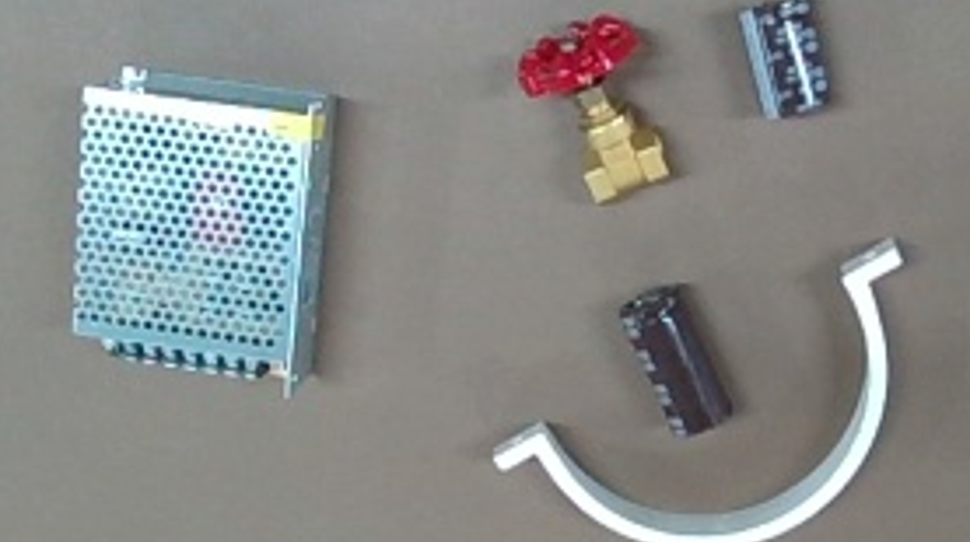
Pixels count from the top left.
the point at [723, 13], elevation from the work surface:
0.0 in
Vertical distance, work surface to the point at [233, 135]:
1.3 in
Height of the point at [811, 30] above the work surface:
0.9 in
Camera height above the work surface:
23.3 in
